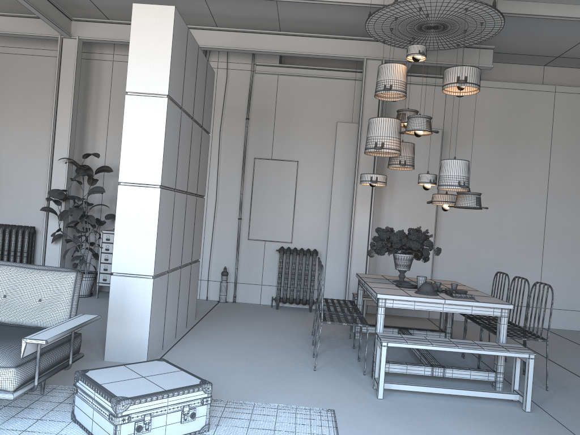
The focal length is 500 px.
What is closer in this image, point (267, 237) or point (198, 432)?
point (198, 432)

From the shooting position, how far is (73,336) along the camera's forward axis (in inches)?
137

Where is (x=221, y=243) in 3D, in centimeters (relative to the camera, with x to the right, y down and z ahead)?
(-111, 43, 815)

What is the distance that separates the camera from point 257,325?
6.49 m

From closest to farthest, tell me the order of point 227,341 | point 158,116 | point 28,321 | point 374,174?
point 28,321 → point 158,116 → point 227,341 → point 374,174

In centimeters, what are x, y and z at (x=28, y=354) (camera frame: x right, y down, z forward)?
(-155, 82, 298)

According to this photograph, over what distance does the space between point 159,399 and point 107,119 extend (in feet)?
20.6

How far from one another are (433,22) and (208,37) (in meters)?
3.50

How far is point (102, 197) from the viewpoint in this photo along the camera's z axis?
26.9 ft

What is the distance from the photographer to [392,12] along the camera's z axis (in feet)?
17.4

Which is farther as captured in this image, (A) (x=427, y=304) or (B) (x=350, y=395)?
(A) (x=427, y=304)

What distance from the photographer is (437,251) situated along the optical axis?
5.35 m

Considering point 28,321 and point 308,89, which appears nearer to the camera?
point 28,321

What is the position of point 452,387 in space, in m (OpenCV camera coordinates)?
(1.37, 1.43, 4.23)

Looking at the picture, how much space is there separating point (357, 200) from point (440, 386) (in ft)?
11.2

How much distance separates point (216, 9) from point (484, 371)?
5.86 meters

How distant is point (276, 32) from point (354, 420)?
5743 millimetres

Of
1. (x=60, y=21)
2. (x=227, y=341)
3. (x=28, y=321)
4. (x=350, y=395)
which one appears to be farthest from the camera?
(x=60, y=21)

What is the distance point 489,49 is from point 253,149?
387 centimetres

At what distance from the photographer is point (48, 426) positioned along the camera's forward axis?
10.2ft

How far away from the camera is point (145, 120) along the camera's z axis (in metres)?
4.54

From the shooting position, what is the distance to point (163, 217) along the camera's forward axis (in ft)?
15.4

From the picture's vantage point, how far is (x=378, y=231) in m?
5.75
